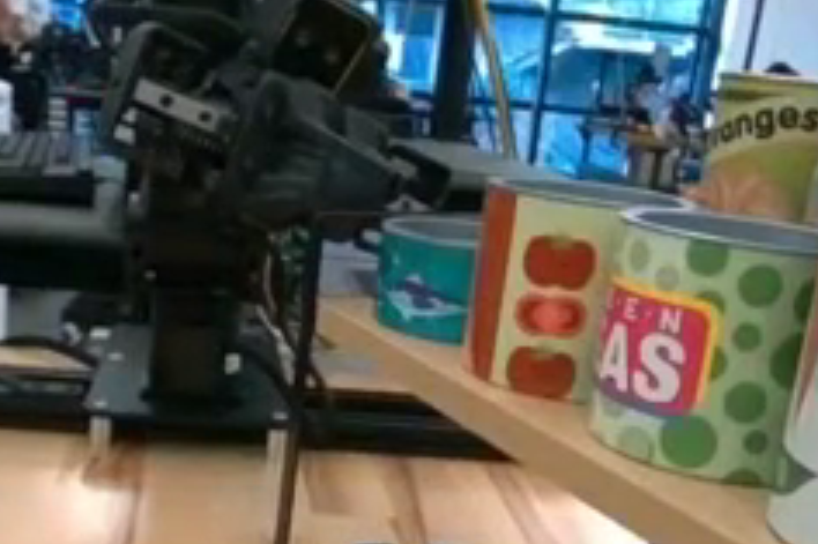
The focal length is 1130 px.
If you measured straight from the short blue-grey-topped can near [428, 261] to the red-and-white label near [656, 337] with a ruler, what would you get? [meters] 0.117 m
Not the length, the width: how wide is the red-and-white label? [meters] 0.028 m
The red-and-white label or the short blue-grey-topped can near [428, 261]: which one is nearer the camera? the red-and-white label
